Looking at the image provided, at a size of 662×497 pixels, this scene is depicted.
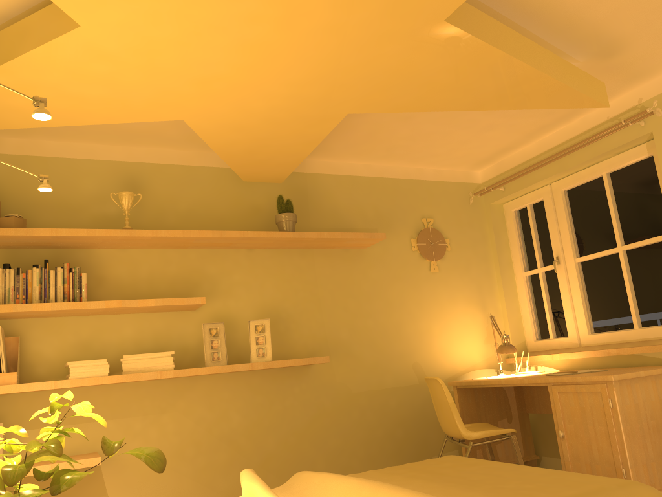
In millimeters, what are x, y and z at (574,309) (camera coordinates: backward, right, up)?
(-4173, 1772, -440)

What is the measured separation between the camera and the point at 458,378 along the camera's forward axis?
14.1ft

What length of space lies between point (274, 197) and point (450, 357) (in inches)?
70.0

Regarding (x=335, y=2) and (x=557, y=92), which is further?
(x=557, y=92)

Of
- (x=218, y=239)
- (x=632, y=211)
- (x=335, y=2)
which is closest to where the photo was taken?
(x=335, y=2)

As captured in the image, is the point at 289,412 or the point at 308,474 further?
the point at 289,412

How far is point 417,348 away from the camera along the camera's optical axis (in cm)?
422

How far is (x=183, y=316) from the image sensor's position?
3555 mm

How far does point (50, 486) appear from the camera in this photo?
71 cm

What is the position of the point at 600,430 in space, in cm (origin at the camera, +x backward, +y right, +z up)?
(-301, 141, -95)

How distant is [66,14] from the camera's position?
2064mm

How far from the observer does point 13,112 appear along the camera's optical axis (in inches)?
101

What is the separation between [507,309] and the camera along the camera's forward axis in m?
4.60

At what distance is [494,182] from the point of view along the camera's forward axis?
4.72 meters

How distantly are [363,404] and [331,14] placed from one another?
267 centimetres

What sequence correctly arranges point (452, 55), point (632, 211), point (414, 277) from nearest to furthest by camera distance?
point (452, 55)
point (632, 211)
point (414, 277)

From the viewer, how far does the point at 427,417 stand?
412 centimetres

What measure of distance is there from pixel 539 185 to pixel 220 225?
241 cm

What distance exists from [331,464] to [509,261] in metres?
2.20

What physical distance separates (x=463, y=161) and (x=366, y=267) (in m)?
1.21

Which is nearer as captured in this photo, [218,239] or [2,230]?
[2,230]

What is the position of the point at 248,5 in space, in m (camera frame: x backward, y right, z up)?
(-2.00, -0.29, 0.85)

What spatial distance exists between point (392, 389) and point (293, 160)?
1763mm
